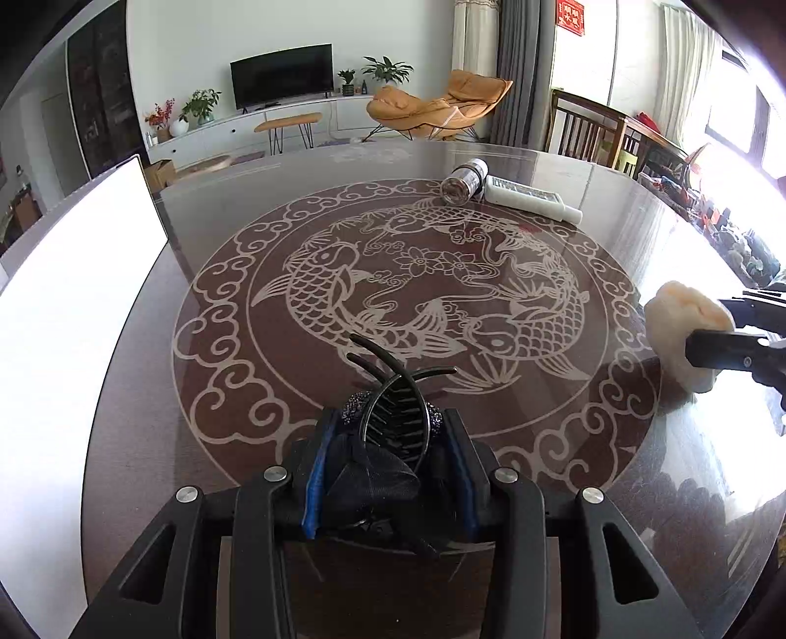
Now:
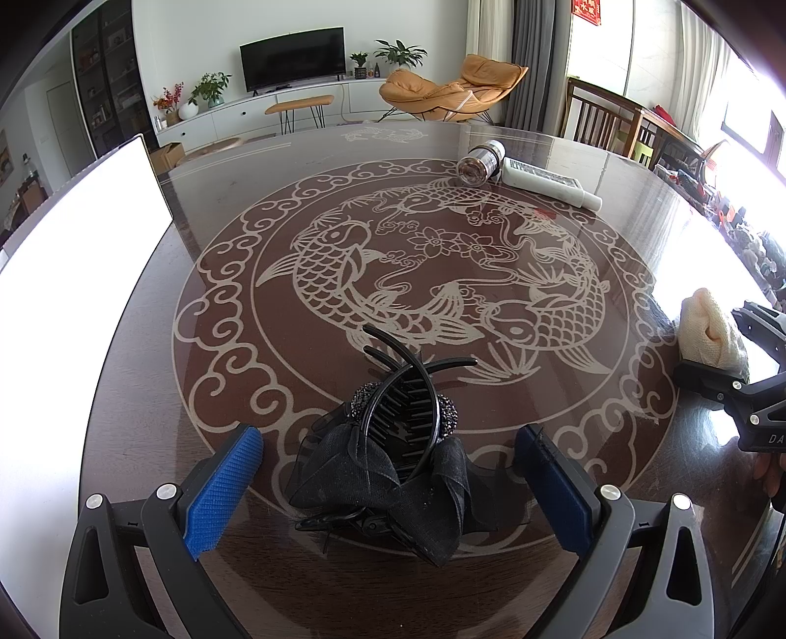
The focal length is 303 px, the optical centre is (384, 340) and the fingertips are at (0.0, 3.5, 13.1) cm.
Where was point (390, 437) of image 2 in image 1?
[384, 445]
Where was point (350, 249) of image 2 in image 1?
[339, 270]
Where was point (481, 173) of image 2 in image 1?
[464, 193]
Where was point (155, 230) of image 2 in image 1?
[153, 251]
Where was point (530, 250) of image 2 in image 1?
[511, 265]
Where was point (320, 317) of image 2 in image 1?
[312, 335]
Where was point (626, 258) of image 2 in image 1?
[606, 268]
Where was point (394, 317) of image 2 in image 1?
[382, 333]
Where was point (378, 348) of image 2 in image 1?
[367, 363]
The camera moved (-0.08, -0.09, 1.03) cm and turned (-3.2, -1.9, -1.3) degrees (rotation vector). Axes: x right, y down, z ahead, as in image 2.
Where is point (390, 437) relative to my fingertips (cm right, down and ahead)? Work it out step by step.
Match in image 1: (384, 445)
Lens distortion: too large to triangulate
Depth ~ 9.8 cm
Right of the camera ~ 0.2 cm
Down from the camera ~ 3.3 cm
Offset = (right, down, depth) - fingertips = (0.2, 3.3, 9.8) - (0.0, 3.5, 13.1) = (0.2, -0.2, -3.3) cm
Between the fingers? maybe
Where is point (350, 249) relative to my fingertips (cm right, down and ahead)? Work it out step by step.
Match in image 1: (339, 270)
Lens distortion: small
Without the rotation = (339, 270) rotated by (3.2, 1.9, 1.3) degrees = (350, 251)
Shift in y = 251 - 249 = 2 px, too small to triangulate
Depth ~ 18.2 cm
Right of the camera = (x - centre x) * depth / focal length = (350 - 384) * 18.2 / 303 = -2.0 cm
Down from the camera = (y - centre y) * depth / focal length = (249 - 340) * 18.2 / 303 = -5.5 cm
Offset = (right, down, depth) - fingertips = (-2.0, -5.5, 18.2) - (0.0, 3.5, 13.1) = (-2.0, -9.0, 5.1) cm
Between the fingers? no
